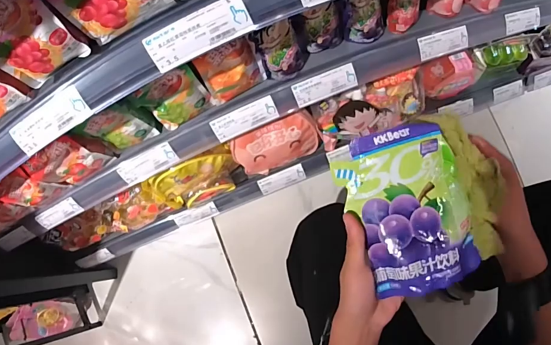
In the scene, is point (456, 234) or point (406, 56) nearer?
point (456, 234)

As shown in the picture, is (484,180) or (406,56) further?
(406,56)

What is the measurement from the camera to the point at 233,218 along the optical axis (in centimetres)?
92.4

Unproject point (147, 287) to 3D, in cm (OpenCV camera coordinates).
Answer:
(-34.7, 30.7, 91.5)

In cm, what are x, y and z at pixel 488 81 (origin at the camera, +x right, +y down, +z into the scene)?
(49.1, -22.3, 72.7)

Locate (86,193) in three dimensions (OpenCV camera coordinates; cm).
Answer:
(-31.0, 2.7, 54.8)

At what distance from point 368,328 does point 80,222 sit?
62.6 cm

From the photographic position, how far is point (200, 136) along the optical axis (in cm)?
53.8

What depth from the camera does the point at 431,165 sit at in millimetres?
345

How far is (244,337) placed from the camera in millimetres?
866

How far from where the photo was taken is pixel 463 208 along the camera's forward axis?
34.5 cm

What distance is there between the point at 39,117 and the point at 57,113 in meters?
0.022

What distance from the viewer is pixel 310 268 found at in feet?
1.996

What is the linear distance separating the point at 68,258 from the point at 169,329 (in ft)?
1.093

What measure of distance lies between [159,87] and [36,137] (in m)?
0.167

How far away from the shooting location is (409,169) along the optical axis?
34.4 cm

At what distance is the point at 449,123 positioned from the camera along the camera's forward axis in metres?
0.357

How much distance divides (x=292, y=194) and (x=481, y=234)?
2.007ft

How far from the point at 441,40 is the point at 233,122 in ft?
1.175

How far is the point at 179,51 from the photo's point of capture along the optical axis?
1.050 feet
